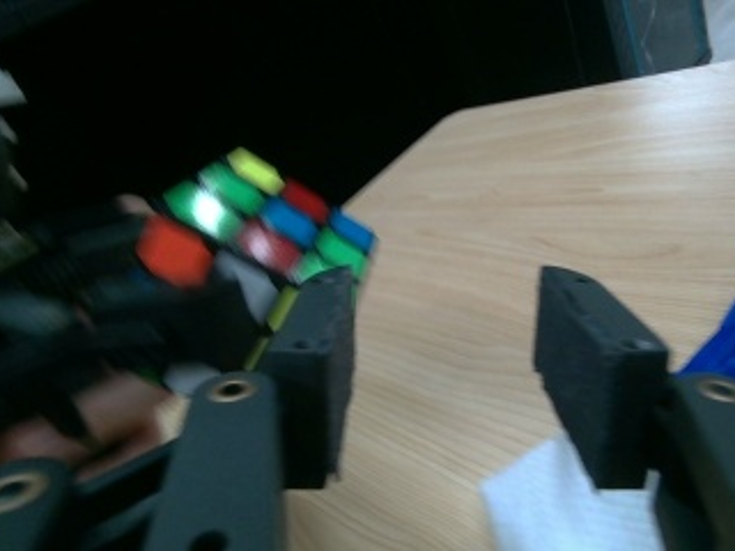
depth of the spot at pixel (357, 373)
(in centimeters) I'd estimate 32.6 centimeters.
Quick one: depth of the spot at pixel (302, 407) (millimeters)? It's about 73 millimeters away.
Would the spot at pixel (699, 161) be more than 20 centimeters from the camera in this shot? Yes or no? yes
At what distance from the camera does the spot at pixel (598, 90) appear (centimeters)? It's 48.0 centimeters away.
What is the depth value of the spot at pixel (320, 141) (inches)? I'd say 47.9 inches.
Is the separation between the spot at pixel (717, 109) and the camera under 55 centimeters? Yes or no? yes
